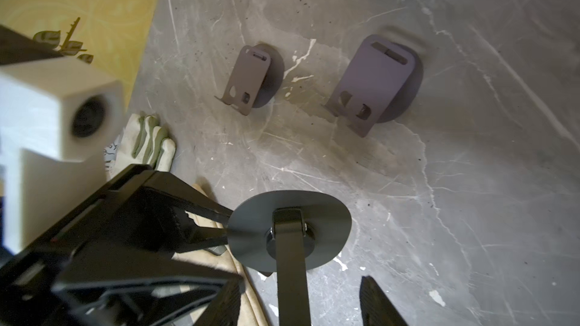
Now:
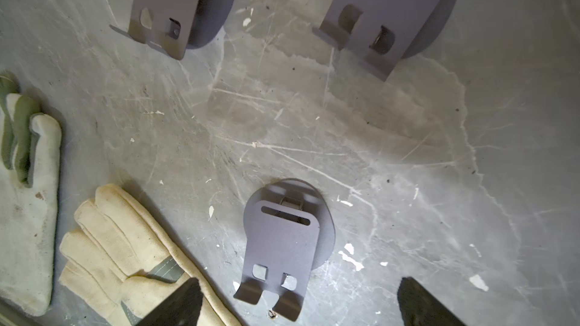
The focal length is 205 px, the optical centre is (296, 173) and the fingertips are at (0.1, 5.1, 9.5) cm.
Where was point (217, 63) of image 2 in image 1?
[267, 117]
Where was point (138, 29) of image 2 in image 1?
[227, 97]
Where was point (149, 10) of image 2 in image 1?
[235, 87]
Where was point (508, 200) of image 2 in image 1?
[459, 232]
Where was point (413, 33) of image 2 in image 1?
[382, 109]
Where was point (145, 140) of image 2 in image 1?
[219, 159]
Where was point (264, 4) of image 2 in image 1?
[299, 84]
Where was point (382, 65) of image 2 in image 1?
[360, 128]
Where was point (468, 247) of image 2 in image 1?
[428, 265]
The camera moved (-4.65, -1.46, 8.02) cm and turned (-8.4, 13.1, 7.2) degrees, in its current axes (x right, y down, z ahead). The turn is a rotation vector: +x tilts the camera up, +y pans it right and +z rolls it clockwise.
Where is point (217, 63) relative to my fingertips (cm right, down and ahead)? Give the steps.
Same point in image 1: (267, 117)
Lens distortion: small
Corrected for the turn = (267, 117) rotated by (8.4, -13.1, -7.2) degrees = (204, 86)
Shift in y = 86 - 63 = 23 px
Pixels from centre = 86 - 173 = -87 px
Depth = (focal length × move down - pixels from centre × move ahead) / shift = (205 × (-1.46) - (-87) × 8.02) / 23 = (-299.3 - (-697.74)) / 23 = 398.44 / 23 = 17.3 cm
Right of the camera ≈ -6.6 cm
Down from the camera ≈ -8.7 cm
From the fingertips = (right, down, depth) - fingertips = (-6.6, -8.7, 17.3) - (0.1, 5.1, 9.5) = (-6.7, -13.8, 7.8) cm
Between the fingers? no
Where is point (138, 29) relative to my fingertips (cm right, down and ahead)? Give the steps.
Same point in image 1: (227, 97)
Lens distortion: small
Corrected for the turn = (227, 97) rotated by (8.4, -13.1, -7.2) degrees = (148, 63)
Shift in y = 63 - 29 = 34 px
Pixels from centre = 63 - 173 = -110 px
Depth = (focal length × move down - pixels from centre × move ahead) / shift = (205 × (-1.46) - (-110) × 8.02) / 34 = (-299.3 - (-882.2)) / 34 = 582.9 / 34 = 17.1 cm
Right of the camera ≈ -13.2 cm
Down from the camera ≈ -11.2 cm
From the fingertips = (right, down, depth) - fingertips = (-13.2, -11.2, 17.1) - (0.1, 5.1, 9.5) = (-13.3, -16.3, 7.6) cm
Between the fingers? no
